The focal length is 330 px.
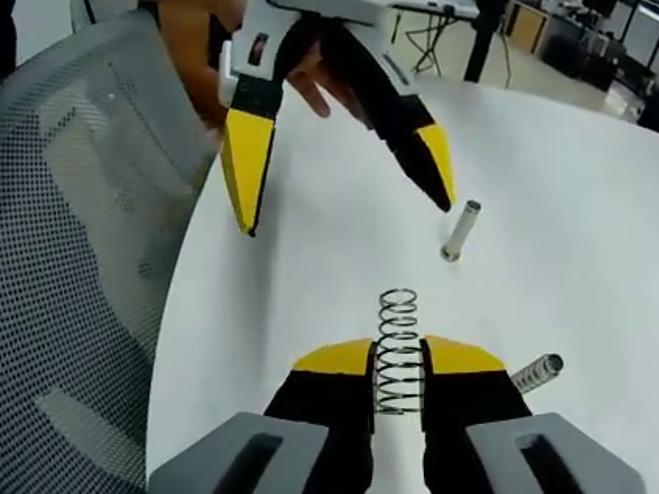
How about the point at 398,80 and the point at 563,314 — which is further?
the point at 563,314

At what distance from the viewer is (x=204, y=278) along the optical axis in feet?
0.763

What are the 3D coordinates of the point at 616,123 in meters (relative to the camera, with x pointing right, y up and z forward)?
(0.683, 0.275, 0.529)

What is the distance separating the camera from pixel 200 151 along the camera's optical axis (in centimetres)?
30.9

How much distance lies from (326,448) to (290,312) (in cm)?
16.4

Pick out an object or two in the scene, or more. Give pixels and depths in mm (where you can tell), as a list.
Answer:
- mesh chair (49, 298)
- bare pin (460, 228): 234 mm

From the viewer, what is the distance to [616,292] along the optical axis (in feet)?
0.764

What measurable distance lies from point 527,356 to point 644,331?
0.152 metres

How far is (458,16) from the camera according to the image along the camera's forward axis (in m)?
0.357

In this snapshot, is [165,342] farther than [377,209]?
No

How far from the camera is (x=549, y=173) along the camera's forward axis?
35.1 cm

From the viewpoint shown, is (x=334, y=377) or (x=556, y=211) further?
(x=556, y=211)

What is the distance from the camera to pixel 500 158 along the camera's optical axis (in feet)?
1.188

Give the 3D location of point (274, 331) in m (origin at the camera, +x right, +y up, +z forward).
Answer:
(-0.037, -0.056, 0.212)

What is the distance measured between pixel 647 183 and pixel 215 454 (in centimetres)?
67.4

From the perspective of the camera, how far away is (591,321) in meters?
0.214

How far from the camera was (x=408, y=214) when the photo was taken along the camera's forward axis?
0.944 ft

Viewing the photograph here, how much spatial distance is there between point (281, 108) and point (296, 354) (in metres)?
0.312
